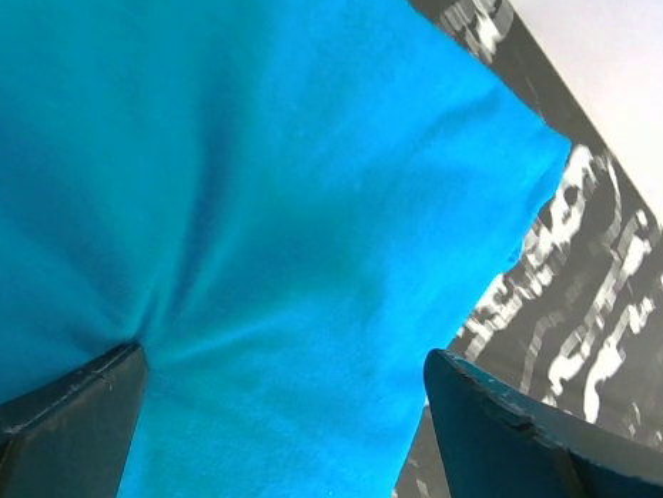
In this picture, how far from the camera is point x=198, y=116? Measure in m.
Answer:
0.140 m
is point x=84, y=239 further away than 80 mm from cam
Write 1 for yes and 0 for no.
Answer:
1
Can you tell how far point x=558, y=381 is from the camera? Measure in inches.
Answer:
11.6 in
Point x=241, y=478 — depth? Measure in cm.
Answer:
16.4 cm
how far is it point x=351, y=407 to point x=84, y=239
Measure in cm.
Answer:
10.0 cm
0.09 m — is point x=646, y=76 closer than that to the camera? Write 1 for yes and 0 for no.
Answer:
0
